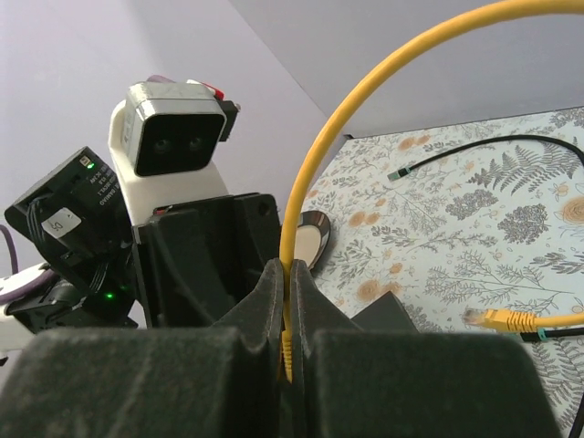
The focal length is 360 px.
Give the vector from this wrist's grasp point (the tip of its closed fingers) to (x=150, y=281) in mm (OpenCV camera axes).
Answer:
(-70, 10, 31)

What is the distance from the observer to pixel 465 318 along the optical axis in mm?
419

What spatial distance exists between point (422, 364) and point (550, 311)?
421 millimetres

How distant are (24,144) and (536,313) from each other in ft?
2.791

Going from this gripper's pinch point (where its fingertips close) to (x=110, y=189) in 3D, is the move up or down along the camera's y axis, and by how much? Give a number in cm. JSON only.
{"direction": "up", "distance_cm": 4.1}

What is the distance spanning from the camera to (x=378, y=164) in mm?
776

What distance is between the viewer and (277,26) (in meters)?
0.797

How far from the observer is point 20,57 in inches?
25.64

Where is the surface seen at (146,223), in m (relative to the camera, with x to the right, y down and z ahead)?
(-0.071, 0.000, 0.175)

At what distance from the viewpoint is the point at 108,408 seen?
3.0 centimetres

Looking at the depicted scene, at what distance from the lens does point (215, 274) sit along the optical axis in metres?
0.169

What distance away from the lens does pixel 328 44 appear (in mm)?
747

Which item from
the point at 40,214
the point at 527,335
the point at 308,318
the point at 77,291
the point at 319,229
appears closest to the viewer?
the point at 308,318

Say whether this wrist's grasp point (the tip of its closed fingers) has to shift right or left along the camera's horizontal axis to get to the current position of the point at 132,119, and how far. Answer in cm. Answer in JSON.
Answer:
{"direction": "left", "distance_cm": 7.1}

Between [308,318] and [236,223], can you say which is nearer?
[308,318]

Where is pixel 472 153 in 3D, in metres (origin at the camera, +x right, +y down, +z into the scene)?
(0.300, -0.115, 0.594)

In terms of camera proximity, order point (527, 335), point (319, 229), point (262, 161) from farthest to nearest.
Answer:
1. point (262, 161)
2. point (319, 229)
3. point (527, 335)

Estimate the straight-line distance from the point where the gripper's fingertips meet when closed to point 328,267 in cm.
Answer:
52.2

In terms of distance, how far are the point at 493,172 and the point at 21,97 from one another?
83.0cm

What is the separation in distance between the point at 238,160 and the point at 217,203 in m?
0.708

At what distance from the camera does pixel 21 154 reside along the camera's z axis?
0.668 metres

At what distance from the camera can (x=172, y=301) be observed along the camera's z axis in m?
0.174

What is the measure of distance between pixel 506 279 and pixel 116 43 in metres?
0.808

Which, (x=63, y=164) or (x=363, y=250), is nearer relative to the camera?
(x=63, y=164)

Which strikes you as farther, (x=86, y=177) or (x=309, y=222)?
(x=309, y=222)

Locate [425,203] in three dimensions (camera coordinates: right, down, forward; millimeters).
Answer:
(221, -32, 593)

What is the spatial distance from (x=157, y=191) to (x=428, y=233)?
1.498ft
